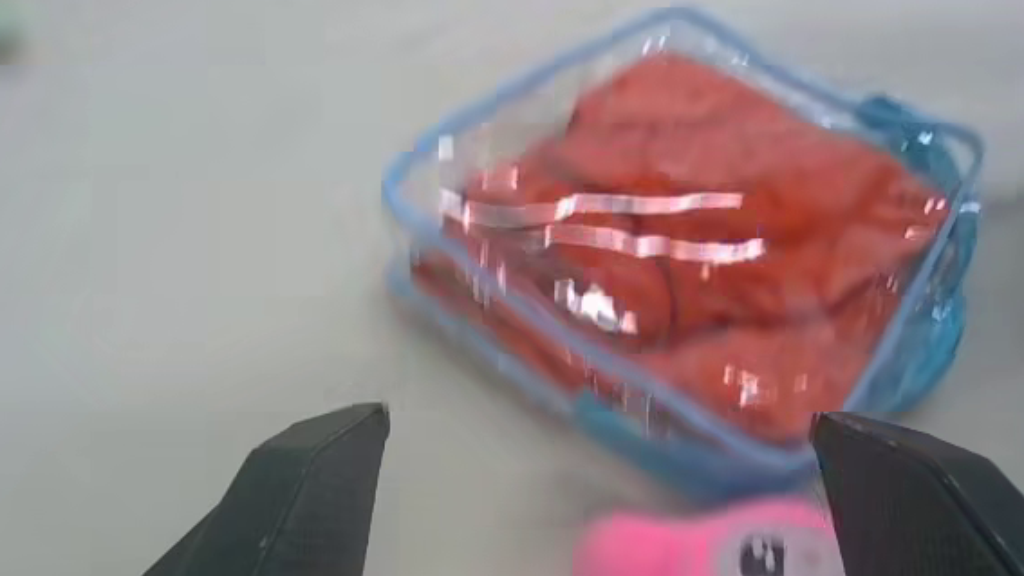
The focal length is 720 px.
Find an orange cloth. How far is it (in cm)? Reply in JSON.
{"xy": [757, 297], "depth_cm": 26.7}
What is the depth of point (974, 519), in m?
0.07
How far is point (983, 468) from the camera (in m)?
0.07
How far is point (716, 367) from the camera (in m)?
0.26
